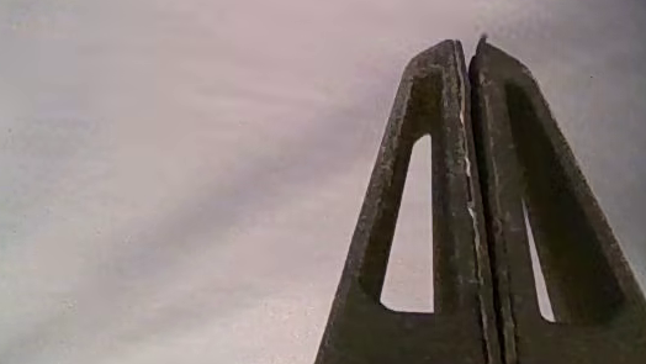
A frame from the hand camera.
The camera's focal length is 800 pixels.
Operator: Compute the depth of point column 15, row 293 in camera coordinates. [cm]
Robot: 27.0 centimeters
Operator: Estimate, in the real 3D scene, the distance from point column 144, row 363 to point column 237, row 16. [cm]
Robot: 12.7 centimeters
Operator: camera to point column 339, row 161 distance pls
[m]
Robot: 0.287 meters
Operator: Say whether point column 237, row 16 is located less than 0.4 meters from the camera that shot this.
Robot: Yes
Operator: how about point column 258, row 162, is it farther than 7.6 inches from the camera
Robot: Yes
